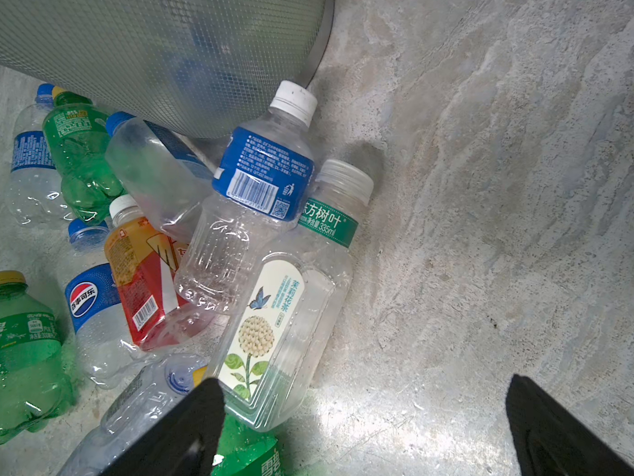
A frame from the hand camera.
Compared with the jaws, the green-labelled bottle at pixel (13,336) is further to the left in the image.
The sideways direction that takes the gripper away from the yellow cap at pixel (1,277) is right.
